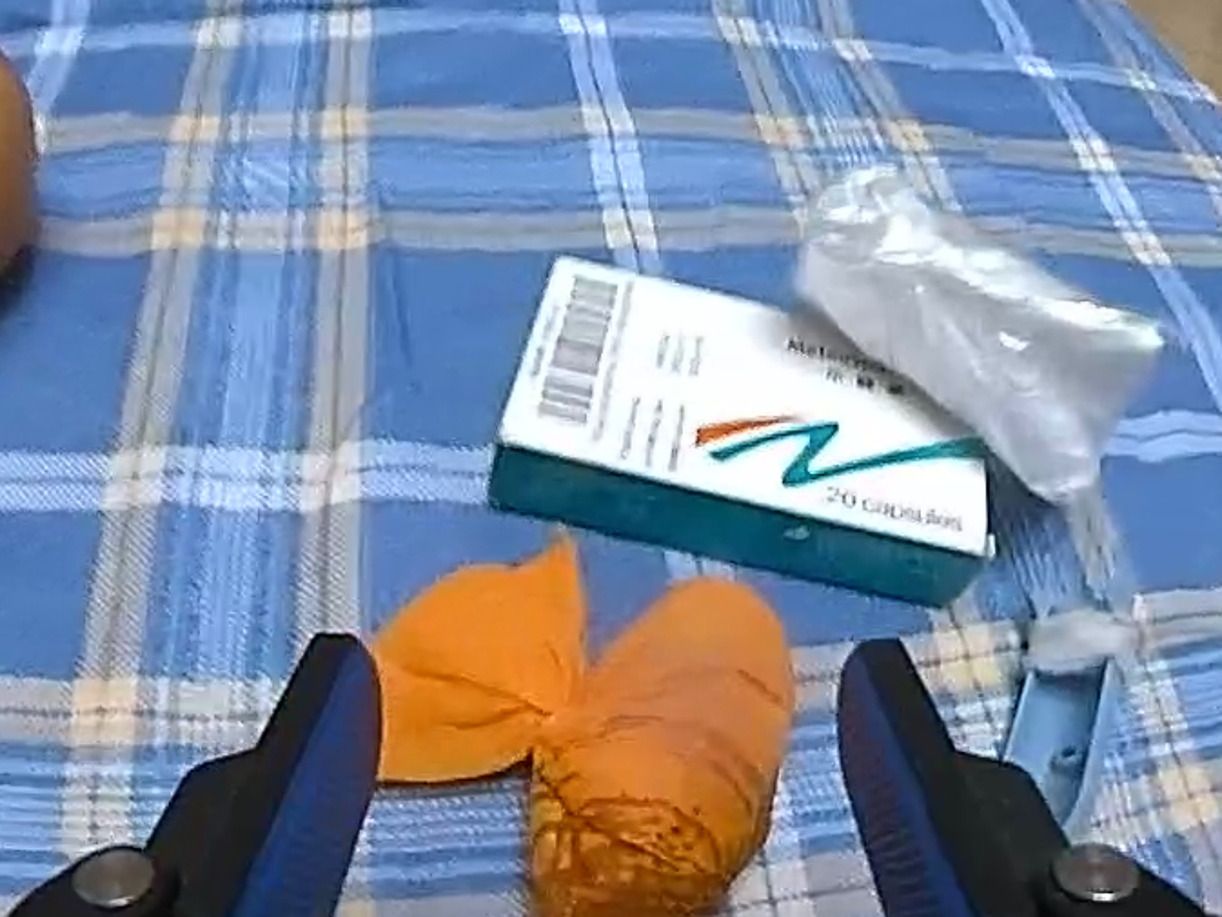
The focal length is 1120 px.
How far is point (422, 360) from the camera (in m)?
0.222
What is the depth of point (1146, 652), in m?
0.199
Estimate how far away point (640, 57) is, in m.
0.303
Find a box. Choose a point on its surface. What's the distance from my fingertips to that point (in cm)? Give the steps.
Where the fingertips would meet: at (621, 666), depth ~ 13.1 cm
Box: at (681, 414), depth ~ 19.8 cm
Forward = object depth - fingertip depth = 19.8 - 13.1 = 6.7 cm
Right of the fingertips ~ 1.1 cm
Down from the fingertips ~ -2.8 cm
Distance = sqrt(forward**2 + right**2 + down**2) = sqrt(6.7**2 + 1.1**2 + (-2.8)**2) = 7.3 cm
